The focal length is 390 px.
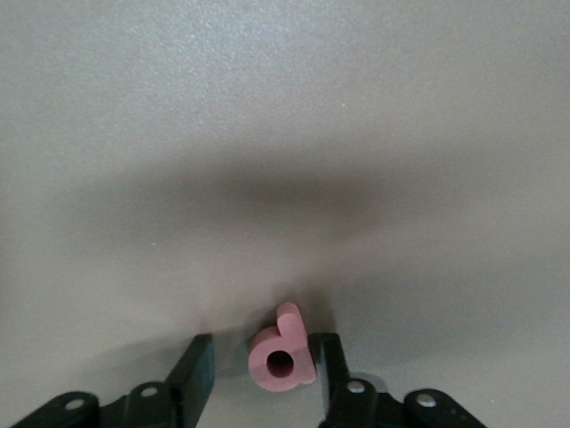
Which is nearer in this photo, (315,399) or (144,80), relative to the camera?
(144,80)

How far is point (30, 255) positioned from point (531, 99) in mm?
188

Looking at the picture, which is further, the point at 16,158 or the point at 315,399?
the point at 315,399

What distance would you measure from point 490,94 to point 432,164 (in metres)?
0.031

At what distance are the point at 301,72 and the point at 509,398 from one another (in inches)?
6.29

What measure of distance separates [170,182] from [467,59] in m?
0.111

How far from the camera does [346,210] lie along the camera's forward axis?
14.2 centimetres

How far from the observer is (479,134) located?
137 mm

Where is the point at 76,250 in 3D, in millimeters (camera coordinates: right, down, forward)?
(-76, 13, 142)

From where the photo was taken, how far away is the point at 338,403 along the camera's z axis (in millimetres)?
108

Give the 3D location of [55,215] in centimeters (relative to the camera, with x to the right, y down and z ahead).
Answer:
(-8.2, 0.0, 13.9)

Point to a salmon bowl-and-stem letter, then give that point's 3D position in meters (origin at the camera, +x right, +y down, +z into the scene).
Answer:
(282, 352), at (-0.001, 0.055, 0.155)

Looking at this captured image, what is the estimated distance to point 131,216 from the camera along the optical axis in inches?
5.49

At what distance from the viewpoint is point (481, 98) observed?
13.4cm

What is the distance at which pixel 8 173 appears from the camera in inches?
5.29

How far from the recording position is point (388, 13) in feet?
0.413

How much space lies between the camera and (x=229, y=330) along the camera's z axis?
15.2 cm
